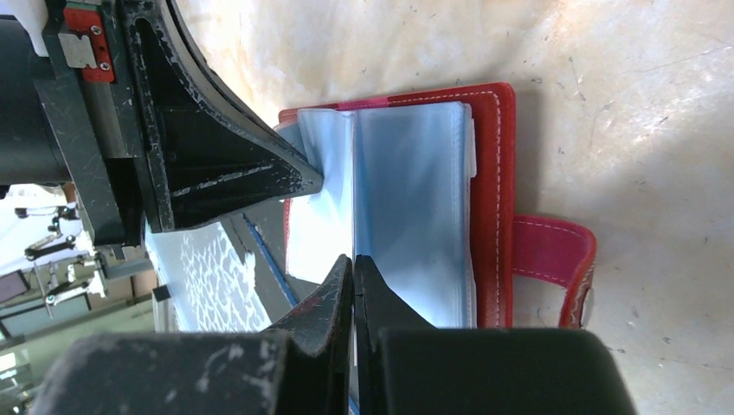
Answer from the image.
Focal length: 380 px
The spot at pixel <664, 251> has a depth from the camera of 3.9 inches.
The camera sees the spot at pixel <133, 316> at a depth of 183.2 inches.
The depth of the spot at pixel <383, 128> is 6.2 inches.
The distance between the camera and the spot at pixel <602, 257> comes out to 4.4 inches.
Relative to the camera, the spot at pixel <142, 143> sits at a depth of 5.0 inches.
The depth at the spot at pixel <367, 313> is 3.4 inches.
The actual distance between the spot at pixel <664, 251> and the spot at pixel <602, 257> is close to 0.6 inches.
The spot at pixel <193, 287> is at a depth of 20.5 inches.
